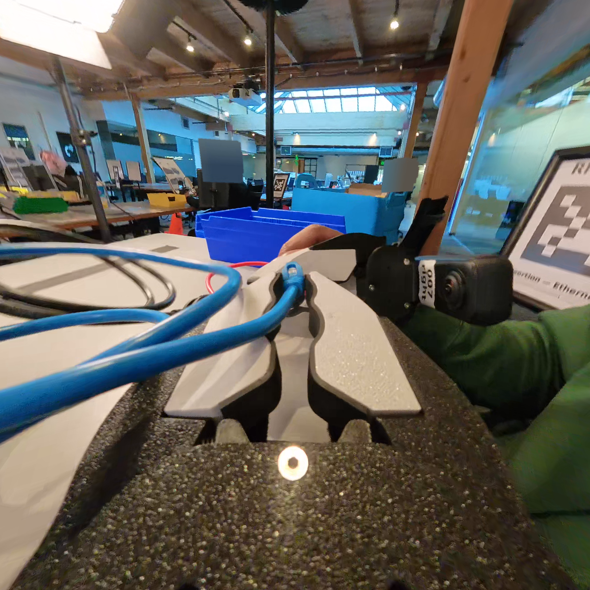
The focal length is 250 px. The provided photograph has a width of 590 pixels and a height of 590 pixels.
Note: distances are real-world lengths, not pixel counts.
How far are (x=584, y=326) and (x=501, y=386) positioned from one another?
0.341 feet

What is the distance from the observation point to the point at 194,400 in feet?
0.214

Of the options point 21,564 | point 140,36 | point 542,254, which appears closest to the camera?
point 21,564

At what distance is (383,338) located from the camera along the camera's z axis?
0.085 metres

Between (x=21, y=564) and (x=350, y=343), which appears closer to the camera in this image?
(x=350, y=343)

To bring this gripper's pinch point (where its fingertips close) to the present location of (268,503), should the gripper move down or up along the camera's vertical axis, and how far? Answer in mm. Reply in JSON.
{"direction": "down", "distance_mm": 47}

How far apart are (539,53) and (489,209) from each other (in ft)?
6.142

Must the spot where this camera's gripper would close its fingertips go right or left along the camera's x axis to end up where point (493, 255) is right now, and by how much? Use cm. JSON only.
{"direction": "right", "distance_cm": 12.2}

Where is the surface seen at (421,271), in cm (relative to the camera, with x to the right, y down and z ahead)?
(11.2, -2.1, 21.9)

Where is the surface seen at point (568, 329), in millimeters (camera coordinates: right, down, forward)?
(304, 38, 275)

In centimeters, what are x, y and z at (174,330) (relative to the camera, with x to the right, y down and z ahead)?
(-3.1, 0.9, 6.4)

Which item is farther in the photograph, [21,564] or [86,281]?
[86,281]

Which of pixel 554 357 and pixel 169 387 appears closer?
pixel 169 387

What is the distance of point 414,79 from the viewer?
473.4cm

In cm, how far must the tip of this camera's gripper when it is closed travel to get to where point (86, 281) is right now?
48.1

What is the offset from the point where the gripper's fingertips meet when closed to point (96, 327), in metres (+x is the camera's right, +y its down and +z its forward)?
(-0.253, 0.052, 0.173)

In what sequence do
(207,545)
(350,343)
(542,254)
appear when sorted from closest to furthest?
(207,545) < (350,343) < (542,254)

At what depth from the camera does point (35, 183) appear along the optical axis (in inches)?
110.42

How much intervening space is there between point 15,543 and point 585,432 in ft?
1.200

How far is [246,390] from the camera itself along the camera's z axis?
6.8 cm

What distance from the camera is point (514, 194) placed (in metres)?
3.294

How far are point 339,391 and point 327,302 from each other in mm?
41

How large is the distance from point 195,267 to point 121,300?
1.023 ft

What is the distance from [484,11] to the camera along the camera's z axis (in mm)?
1147

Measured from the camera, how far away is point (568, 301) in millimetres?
448

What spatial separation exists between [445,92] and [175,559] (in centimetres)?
187.9

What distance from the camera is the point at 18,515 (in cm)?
14.4
